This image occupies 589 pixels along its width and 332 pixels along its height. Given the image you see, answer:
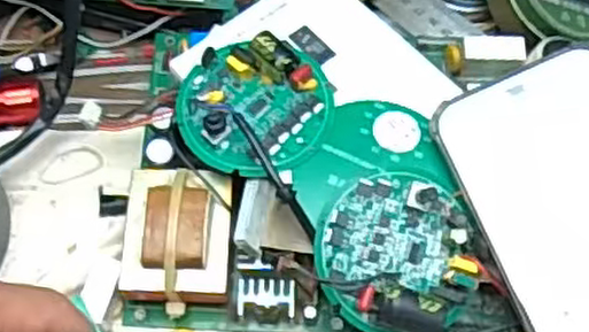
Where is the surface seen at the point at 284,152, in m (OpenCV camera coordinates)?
(-0.005, -0.006, 0.371)

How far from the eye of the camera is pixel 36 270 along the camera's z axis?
0.393m

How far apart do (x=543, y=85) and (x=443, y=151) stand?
0.050 meters

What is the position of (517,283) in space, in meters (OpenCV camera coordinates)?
(0.091, 0.048, 0.348)

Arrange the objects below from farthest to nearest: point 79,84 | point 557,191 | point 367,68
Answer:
point 79,84 → point 367,68 → point 557,191

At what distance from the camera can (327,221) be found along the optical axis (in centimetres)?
35.6

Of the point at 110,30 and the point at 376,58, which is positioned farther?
the point at 110,30

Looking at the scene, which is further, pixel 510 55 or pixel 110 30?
pixel 110 30

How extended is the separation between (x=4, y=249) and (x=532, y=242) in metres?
0.244

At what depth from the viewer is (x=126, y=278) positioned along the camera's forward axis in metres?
0.370

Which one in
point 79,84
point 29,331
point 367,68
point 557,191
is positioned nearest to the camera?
point 29,331

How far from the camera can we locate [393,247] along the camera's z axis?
14.17 inches

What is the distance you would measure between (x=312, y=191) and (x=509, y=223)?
0.083m

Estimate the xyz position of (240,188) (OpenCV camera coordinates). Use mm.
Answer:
(-24, 10, 370)

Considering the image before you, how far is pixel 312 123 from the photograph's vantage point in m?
0.377

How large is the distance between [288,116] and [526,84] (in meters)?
0.105

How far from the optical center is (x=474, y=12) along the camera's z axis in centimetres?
47.4

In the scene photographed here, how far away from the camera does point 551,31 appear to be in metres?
0.438

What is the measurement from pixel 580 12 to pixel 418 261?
177 millimetres

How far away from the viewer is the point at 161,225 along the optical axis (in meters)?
0.365

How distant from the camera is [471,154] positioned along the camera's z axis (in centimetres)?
36.4

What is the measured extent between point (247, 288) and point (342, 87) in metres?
0.104
